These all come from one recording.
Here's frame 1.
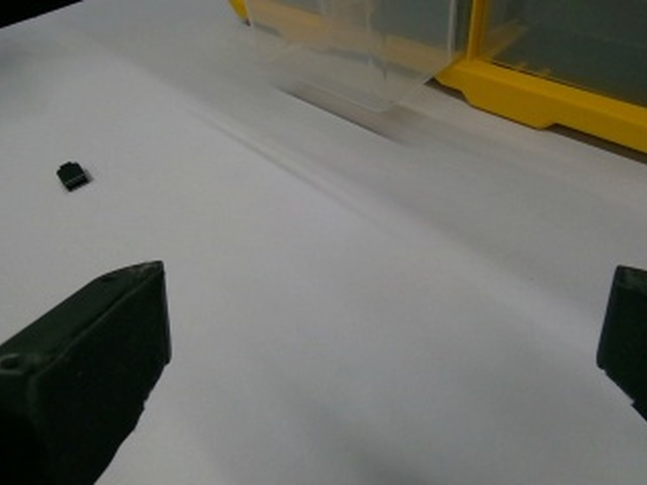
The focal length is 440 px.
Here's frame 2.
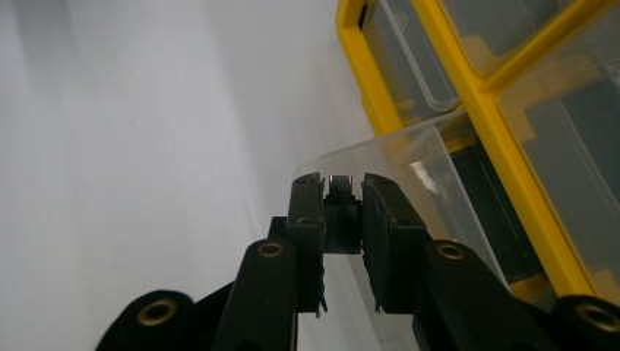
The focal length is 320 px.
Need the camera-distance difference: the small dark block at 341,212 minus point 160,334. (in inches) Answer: 1.5
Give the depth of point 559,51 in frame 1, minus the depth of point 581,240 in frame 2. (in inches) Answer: 4.5
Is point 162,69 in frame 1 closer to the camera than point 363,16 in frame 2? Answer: Nope.
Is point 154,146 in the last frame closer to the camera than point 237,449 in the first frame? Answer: Nope.
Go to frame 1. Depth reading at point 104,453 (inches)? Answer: 2.7
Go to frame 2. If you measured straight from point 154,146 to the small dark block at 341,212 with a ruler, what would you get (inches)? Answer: 8.7
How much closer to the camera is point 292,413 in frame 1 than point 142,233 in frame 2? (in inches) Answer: 3.0
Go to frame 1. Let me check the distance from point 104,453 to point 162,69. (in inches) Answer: 14.9
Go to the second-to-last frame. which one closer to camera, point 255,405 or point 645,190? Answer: point 255,405
